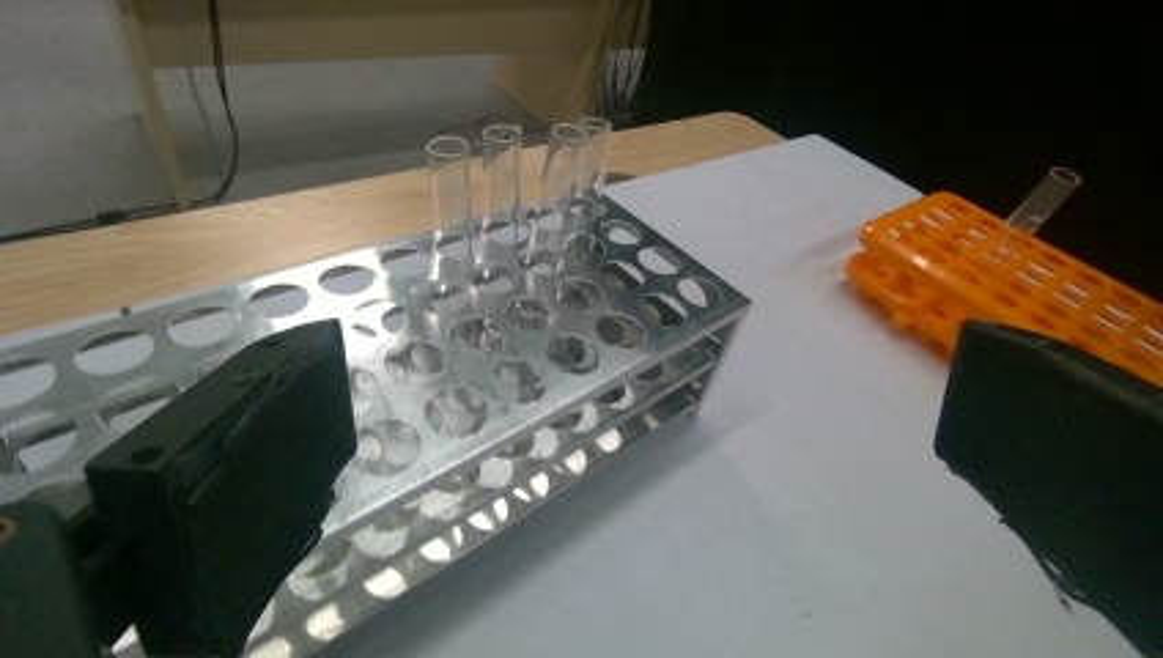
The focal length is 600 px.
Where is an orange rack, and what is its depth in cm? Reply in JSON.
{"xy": [947, 267], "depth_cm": 35.3}
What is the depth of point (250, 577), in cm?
6.5
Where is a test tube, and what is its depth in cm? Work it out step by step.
Position in the image: (451, 149)
Edges: (447, 135), (453, 264)
Size in pixels = sqrt((453 - 447)**2 + (264 - 135)**2) = 129 px
Real size ~ 4.9 cm
Distance from the camera = focal length * real size / size in pixels = 600 * 4.9 / 129 = 22.8 cm
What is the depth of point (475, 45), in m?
1.58
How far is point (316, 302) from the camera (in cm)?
20.1
